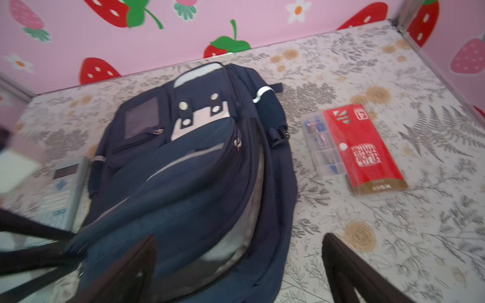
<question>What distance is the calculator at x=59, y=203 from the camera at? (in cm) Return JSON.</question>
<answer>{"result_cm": 34.6}</answer>
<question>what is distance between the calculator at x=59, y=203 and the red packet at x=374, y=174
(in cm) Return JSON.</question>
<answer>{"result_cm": 59.4}</answer>
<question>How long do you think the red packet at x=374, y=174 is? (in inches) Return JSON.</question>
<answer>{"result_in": 6.3}</answer>
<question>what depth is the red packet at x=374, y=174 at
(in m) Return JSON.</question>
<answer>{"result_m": 0.275}</answer>
